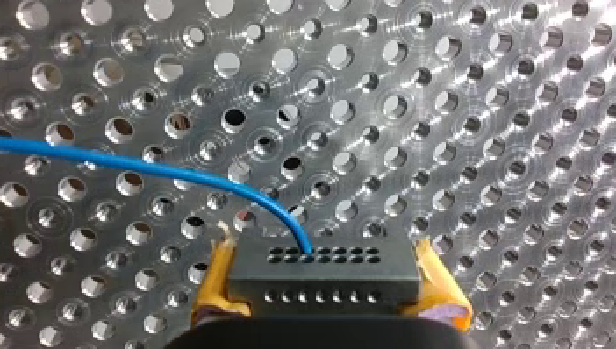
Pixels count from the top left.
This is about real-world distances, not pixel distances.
Quick check: how far is pixel (255, 37) from pixel (150, 76)?
3.9 cm
what is distance of pixel (127, 62) to the camera
18.1 cm
Is pixel (150, 76) more than 7 cm from where the picture was taken? Answer yes or no.
yes
How far away from the viewer does pixel (304, 244) sit?
11.9 cm
I'd like to know the distance between pixel (51, 239) and pixel (304, 244).
12.3 cm
Estimate, in the real 3D scene, the distance from pixel (127, 62) to pixel (304, 27).
6.2 cm
Could you estimate how far pixel (116, 176) is from the camera?
19.3 cm
